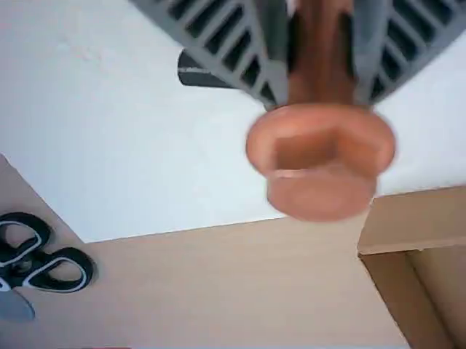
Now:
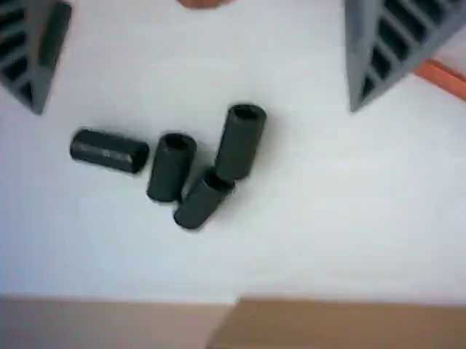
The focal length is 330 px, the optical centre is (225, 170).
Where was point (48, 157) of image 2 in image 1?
out of view
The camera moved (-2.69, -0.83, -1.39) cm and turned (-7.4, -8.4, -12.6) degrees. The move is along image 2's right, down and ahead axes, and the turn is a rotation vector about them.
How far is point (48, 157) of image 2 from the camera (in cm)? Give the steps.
In image 1: out of view, so can't triangulate
Depth by eye ~ 24.5 cm
